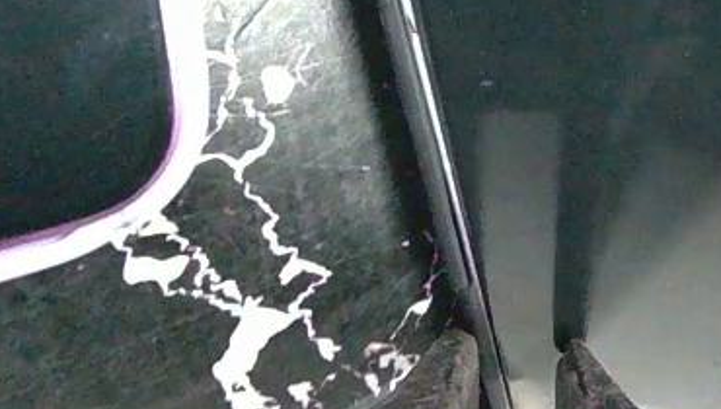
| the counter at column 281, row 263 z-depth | 12.5 cm. |
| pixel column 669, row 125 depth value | 10.9 cm. |
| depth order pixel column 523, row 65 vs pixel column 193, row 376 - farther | Pixel column 193, row 376. |
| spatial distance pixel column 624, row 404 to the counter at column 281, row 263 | 5.2 cm. |
